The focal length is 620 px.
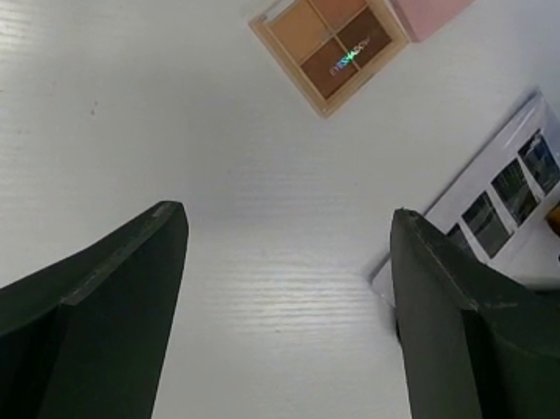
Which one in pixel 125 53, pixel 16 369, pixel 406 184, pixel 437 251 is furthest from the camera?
pixel 406 184

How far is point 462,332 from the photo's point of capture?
3.17 inches

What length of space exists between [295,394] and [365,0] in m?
0.243

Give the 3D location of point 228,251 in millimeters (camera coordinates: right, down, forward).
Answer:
(-29, 23, 350)

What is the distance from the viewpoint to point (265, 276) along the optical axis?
0.363 metres

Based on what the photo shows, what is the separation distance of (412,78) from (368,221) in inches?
3.58

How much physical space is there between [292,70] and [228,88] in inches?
1.42

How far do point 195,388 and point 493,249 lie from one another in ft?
0.703

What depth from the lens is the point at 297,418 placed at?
40.0cm

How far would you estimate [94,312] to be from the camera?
9.5cm

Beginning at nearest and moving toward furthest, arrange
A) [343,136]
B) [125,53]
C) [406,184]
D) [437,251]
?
[437,251] < [125,53] < [343,136] < [406,184]

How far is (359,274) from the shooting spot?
385mm

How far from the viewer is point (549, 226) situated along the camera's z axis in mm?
429

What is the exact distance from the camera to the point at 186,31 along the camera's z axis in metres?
0.307

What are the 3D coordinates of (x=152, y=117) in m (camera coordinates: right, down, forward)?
(-0.065, -0.047, 0.314)

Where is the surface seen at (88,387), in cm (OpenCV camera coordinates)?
(-2.8, 2.6, 9.4)

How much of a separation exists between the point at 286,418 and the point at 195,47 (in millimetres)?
235

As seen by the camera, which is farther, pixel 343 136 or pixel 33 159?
pixel 343 136

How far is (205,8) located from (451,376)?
0.854 feet

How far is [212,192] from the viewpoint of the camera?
0.337 metres

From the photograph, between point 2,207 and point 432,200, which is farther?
point 432,200

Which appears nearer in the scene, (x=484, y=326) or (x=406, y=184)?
(x=484, y=326)

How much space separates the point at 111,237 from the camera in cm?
12.1
